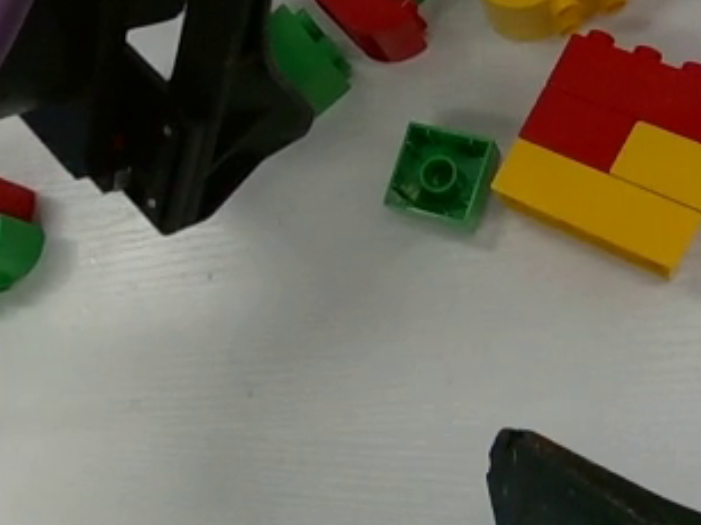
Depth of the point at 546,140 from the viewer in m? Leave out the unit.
0.31
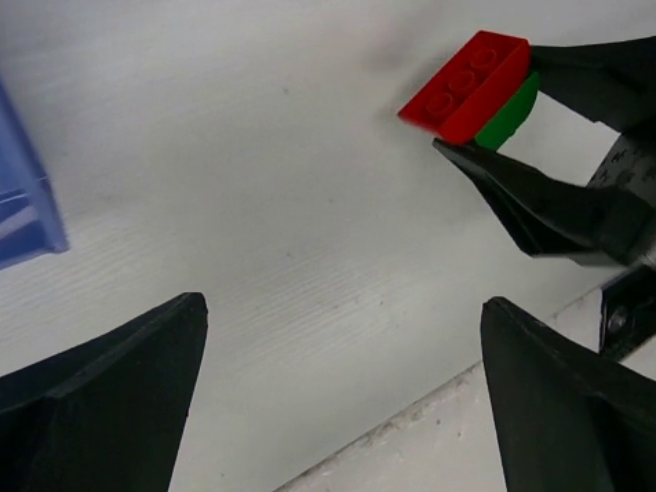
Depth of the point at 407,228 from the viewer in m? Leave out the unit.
0.35
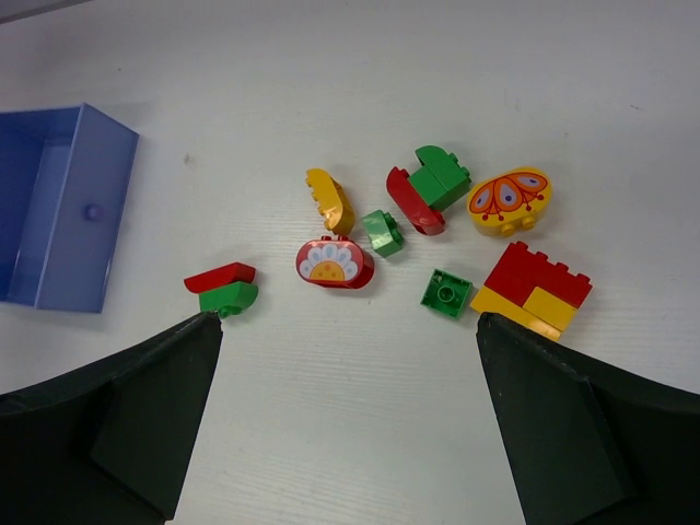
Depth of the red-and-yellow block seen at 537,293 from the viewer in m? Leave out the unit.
0.31
